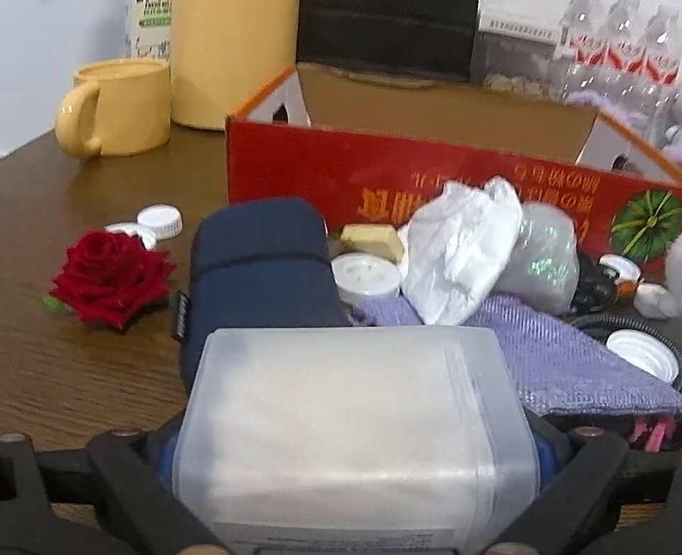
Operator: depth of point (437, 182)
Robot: about 309 mm
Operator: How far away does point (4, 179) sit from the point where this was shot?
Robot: about 395 mm
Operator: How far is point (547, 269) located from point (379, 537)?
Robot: about 193 mm
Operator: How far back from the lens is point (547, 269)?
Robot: about 253 mm
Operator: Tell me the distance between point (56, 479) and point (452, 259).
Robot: about 191 mm
